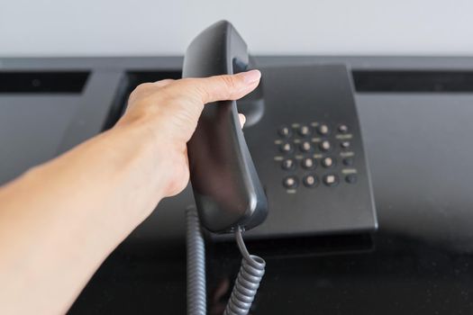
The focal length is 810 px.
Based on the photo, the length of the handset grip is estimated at 19.0 cm.
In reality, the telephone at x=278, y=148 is 19.1 cm wide.
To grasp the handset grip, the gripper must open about 5.2 cm.
